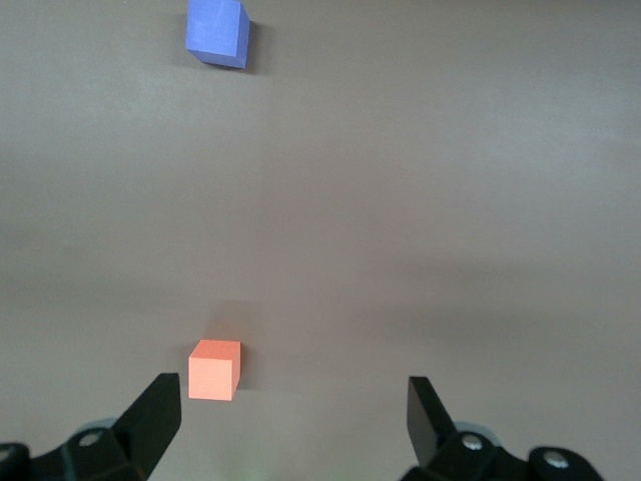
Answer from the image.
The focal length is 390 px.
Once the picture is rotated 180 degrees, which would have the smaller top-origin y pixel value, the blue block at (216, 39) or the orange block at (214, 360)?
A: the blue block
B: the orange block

B

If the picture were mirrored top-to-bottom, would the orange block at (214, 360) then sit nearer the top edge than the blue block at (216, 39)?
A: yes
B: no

A

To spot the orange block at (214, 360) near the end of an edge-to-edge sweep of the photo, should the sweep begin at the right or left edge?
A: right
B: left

A

